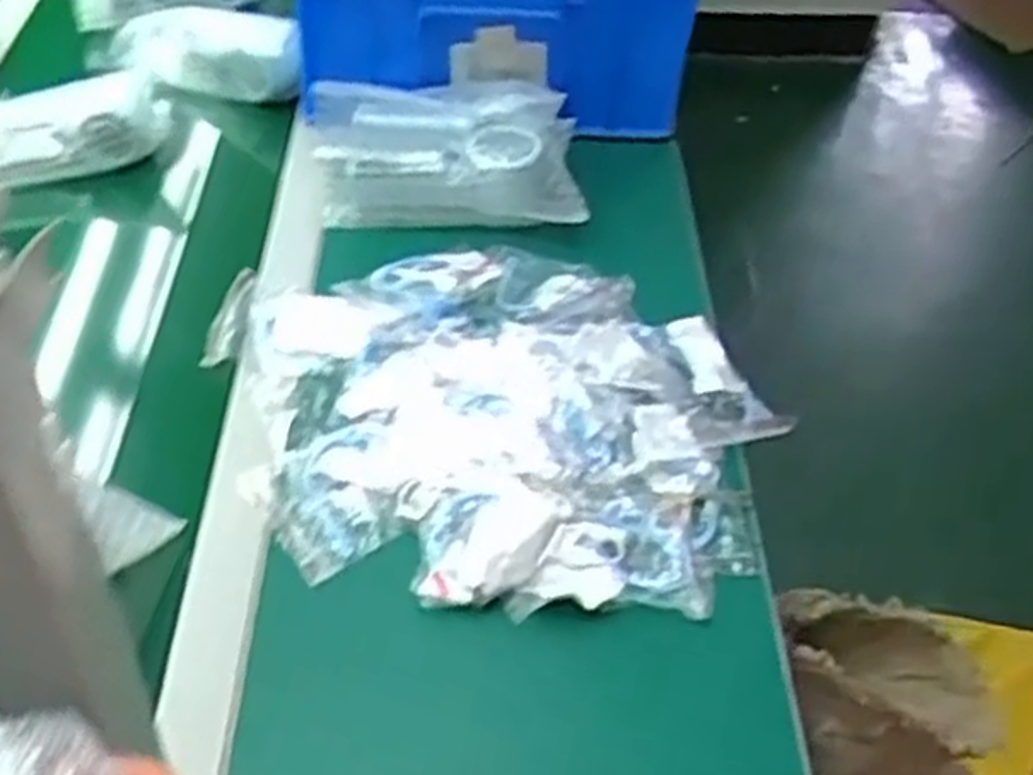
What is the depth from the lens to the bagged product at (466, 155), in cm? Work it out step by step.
Edge pixels: (315, 155), (567, 151)
Actual size parallel to the image plane ≈ 20.9 cm
Apparent size = √((567 − 315)² + (155 − 151)²) = 252 px
Focal length ≈ 1140 px
Distance from the camera = focal length × actual size / apparent size = 1140 × 20.9 / 252 = 94.5 cm
